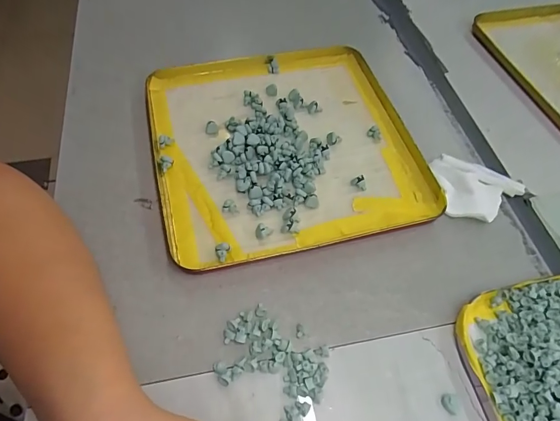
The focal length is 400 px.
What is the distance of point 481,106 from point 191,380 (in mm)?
392

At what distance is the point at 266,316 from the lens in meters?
0.29

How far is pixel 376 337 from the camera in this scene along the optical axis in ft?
0.97

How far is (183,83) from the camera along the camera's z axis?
1.468 ft

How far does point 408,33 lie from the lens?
510mm

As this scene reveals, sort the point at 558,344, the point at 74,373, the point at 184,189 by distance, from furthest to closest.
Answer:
the point at 184,189, the point at 558,344, the point at 74,373

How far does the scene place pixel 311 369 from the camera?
27.3 centimetres

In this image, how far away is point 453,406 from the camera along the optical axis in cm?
26.6

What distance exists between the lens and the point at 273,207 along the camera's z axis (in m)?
0.34

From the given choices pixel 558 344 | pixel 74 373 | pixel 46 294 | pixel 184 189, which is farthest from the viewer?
pixel 184 189

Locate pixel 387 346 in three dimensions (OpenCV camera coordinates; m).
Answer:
(0.078, 0.099, 0.291)

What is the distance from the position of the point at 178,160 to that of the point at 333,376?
0.23 m

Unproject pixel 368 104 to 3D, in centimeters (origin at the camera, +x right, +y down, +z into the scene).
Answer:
(9.5, -11.3, 42.9)

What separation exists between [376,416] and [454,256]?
0.479 ft

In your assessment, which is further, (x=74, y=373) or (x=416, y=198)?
(x=416, y=198)

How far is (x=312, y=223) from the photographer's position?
13.51 inches

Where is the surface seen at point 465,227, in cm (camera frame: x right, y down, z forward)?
(16.3, 1.5, 35.1)

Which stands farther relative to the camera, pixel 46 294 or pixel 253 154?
pixel 253 154

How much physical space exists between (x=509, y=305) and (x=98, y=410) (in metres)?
0.29

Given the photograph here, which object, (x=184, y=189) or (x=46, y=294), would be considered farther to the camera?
(x=184, y=189)

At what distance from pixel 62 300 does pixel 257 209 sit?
164mm

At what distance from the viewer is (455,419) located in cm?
26.6

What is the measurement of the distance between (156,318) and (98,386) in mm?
101
